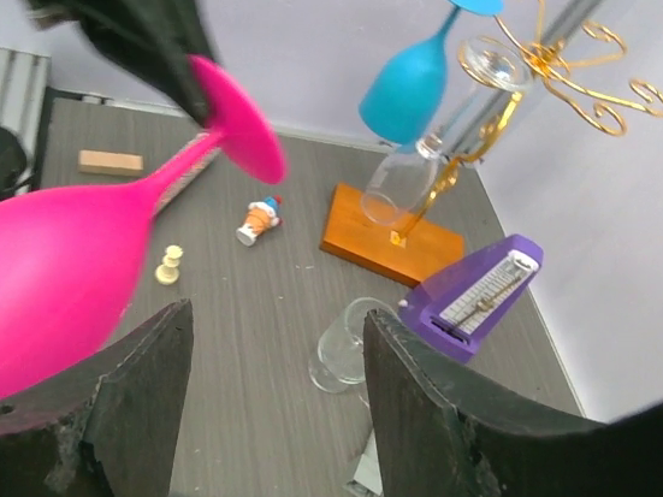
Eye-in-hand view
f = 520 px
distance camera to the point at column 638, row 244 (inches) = 28.3
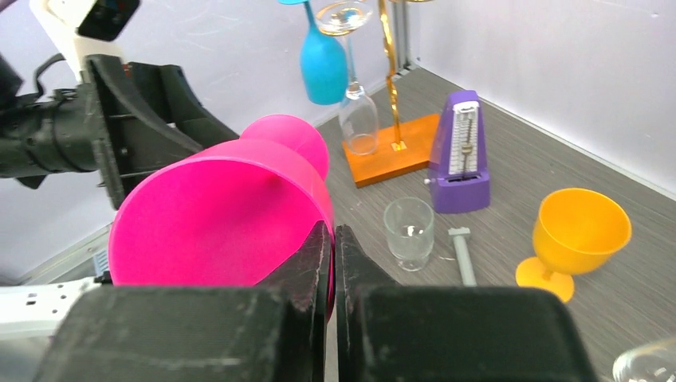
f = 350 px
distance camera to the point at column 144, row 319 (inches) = 1.3
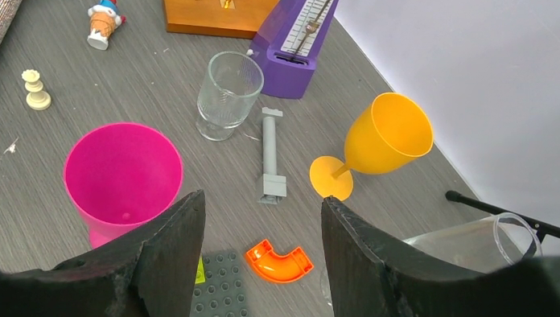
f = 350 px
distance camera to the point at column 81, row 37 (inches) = 18.7
